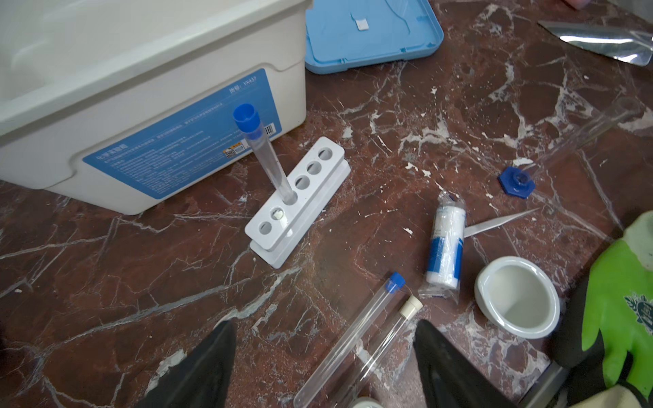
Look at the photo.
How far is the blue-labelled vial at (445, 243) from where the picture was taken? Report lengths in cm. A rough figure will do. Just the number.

25

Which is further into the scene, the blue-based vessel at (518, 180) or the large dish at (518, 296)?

blue-based vessel

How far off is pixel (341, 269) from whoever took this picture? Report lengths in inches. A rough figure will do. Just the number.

11

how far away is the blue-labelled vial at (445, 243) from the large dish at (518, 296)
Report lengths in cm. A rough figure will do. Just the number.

9

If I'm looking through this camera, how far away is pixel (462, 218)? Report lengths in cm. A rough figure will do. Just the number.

26

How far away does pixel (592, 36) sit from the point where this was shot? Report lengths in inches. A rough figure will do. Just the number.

15

